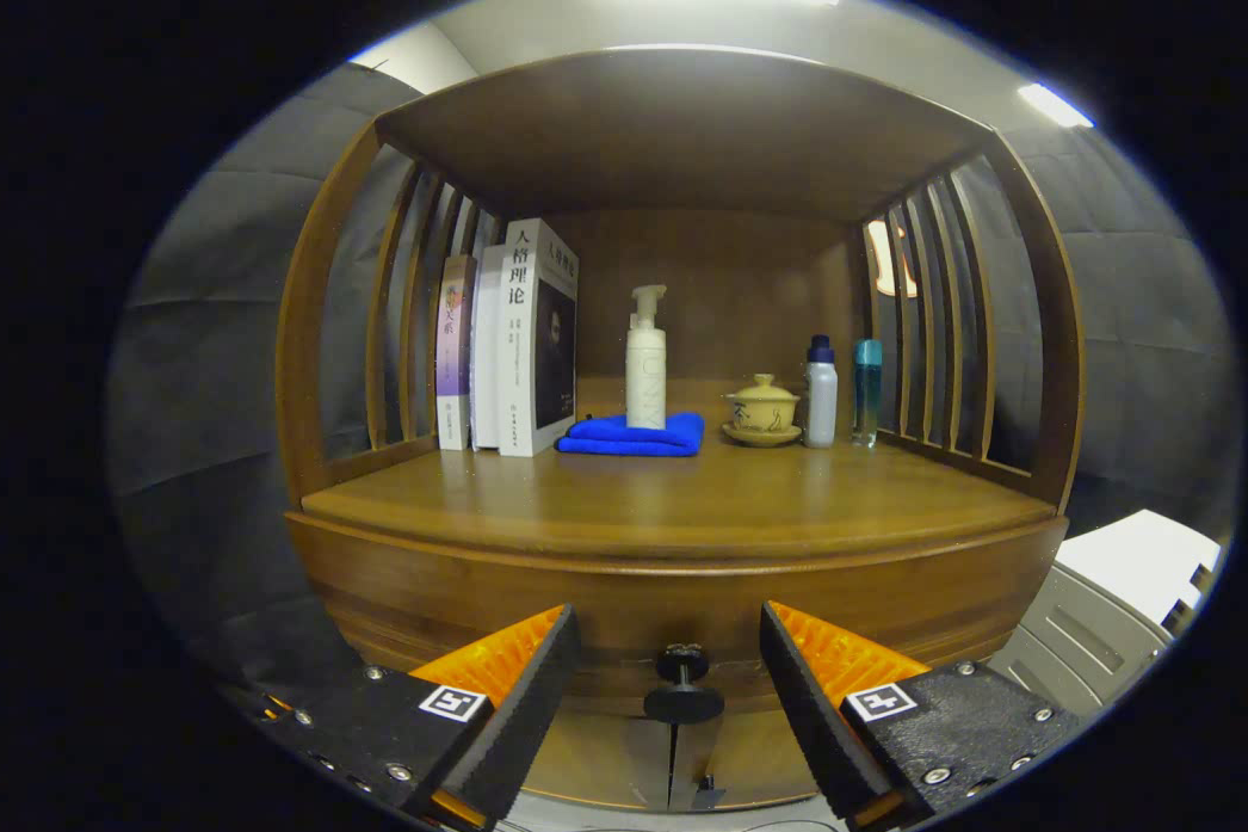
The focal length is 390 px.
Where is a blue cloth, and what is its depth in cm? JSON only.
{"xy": [601, 433], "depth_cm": 37.5}
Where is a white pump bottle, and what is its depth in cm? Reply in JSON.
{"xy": [643, 338], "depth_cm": 39.6}
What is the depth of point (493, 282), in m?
0.32
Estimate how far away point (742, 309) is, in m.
0.48
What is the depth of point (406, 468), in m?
0.29
